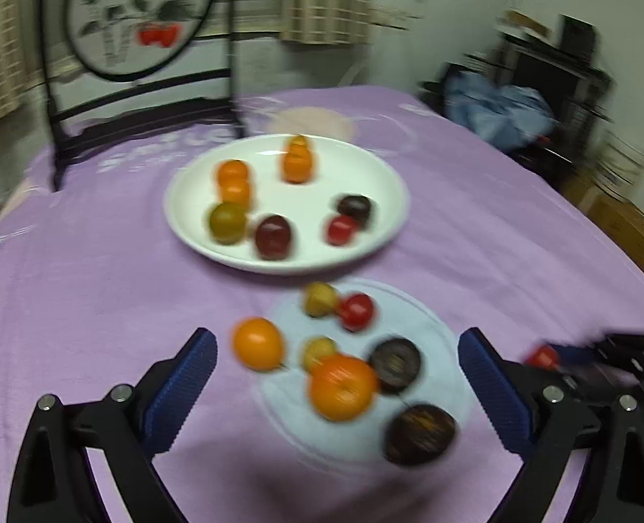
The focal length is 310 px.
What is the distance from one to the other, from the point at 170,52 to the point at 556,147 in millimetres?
1213

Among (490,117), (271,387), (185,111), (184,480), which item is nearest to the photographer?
(184,480)

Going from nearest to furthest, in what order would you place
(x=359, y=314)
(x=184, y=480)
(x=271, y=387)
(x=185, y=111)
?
(x=184, y=480)
(x=271, y=387)
(x=359, y=314)
(x=185, y=111)

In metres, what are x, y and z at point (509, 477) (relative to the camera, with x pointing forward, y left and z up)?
(0.141, -0.125, -0.152)

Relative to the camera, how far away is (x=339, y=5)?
75.9 cm

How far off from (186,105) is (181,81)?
0.153 ft

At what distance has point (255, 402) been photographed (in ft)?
0.618

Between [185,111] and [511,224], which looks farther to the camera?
[185,111]

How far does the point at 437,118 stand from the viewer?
1.884 feet

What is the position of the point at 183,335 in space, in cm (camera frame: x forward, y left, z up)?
(21.8, 10.8, -5.9)

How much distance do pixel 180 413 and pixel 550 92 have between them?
1.675 meters

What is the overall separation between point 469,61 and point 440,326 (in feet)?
5.083

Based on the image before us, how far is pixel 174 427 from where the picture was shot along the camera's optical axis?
7.5 cm

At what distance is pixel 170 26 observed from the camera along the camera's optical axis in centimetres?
31.9

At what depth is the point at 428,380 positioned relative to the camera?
205 millimetres

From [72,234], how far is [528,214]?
594 millimetres

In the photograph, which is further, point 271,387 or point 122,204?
point 122,204

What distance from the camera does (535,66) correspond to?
998mm

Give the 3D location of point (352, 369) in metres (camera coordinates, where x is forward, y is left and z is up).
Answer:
(0.176, -0.018, -0.066)

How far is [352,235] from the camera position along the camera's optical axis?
10.92 inches

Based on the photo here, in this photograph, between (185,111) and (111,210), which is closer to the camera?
(111,210)

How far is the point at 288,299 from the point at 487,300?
0.600 ft

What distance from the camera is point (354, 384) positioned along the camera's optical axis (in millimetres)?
171
